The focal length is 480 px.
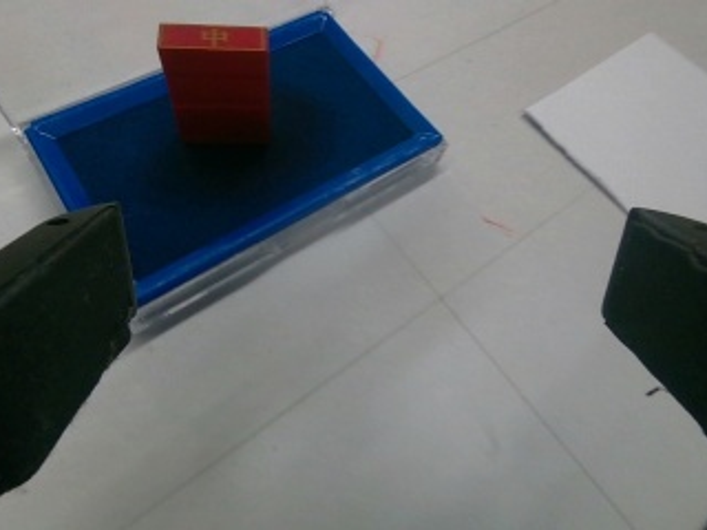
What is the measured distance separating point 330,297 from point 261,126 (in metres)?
0.066

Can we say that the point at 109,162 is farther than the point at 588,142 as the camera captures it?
No

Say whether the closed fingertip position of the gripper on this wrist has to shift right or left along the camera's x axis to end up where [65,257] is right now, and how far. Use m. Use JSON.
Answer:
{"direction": "left", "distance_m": 0.043}

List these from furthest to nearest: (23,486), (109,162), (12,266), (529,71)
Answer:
(529,71)
(109,162)
(23,486)
(12,266)

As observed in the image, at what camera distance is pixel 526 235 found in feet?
0.636

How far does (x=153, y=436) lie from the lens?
0.472 feet

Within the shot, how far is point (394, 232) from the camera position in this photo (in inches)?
7.34

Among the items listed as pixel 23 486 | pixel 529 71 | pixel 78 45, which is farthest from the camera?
pixel 529 71

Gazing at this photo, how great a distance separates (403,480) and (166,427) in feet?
0.246

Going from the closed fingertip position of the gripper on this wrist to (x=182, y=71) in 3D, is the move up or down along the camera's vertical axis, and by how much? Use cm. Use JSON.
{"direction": "up", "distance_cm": 5.6}

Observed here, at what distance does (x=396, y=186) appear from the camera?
0.636 ft

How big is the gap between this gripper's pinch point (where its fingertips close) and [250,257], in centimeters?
6.8

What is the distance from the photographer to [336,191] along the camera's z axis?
172 mm

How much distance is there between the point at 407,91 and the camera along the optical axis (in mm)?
219

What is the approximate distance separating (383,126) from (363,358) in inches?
3.55

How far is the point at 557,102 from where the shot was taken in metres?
0.227

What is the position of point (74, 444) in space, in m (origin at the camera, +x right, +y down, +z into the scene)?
(-0.084, 0.054, 0.140)

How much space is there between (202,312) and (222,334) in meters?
0.011

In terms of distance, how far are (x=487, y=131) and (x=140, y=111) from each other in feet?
0.475

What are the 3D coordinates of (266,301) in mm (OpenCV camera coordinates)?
(-31, 13, 167)

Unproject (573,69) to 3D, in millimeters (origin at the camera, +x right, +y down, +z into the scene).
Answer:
(108, -96, 239)

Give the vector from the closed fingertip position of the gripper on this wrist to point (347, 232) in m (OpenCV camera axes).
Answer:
(-0.003, -0.008, 0.076)

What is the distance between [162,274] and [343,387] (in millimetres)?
69

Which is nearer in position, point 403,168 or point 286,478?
point 286,478

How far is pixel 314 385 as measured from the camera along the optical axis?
15.7cm

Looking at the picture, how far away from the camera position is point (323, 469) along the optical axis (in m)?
0.147

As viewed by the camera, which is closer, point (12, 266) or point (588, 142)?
point (12, 266)
